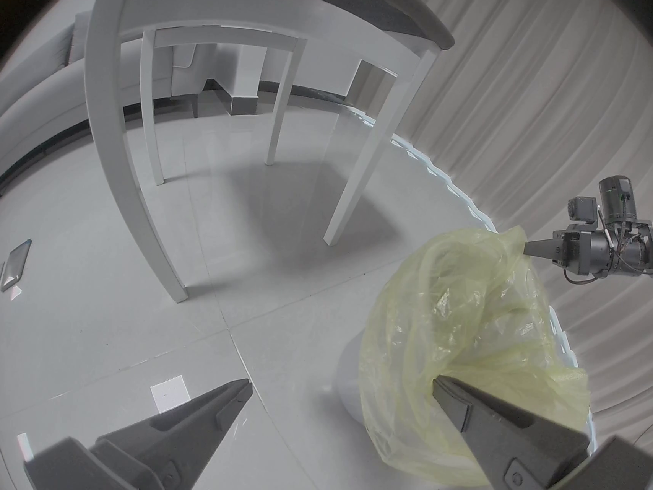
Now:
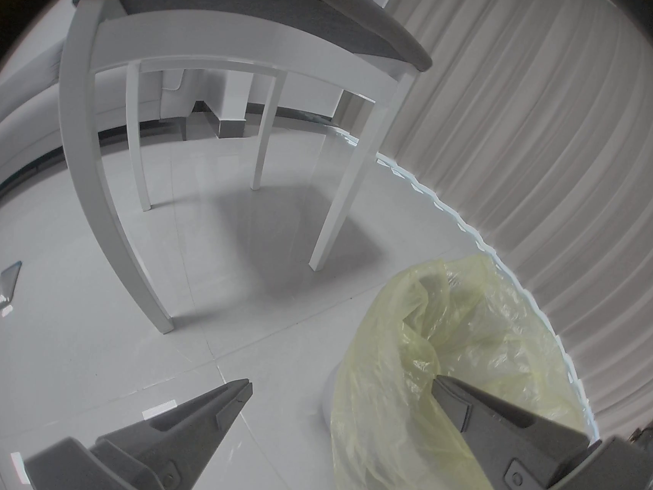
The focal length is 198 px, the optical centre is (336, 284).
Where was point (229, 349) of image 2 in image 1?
[243, 318]
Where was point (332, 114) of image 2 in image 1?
[346, 93]
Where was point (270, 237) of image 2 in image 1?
[284, 211]
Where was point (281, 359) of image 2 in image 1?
[294, 330]
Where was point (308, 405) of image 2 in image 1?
[320, 376]
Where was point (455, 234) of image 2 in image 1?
[468, 219]
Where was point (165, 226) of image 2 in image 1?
[179, 199]
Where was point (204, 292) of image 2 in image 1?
[218, 262]
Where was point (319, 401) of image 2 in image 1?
[331, 373]
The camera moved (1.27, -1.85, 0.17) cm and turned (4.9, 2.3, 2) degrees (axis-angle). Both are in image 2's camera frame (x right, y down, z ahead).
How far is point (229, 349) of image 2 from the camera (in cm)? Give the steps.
Match in image 1: (243, 318)
Lens distortion: too large to triangulate
Depth by eye ≈ 29.8 cm
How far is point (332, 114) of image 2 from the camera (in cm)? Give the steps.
Match in image 1: (346, 93)
Lens distortion: too large to triangulate
Depth by eye ≈ 164.2 cm
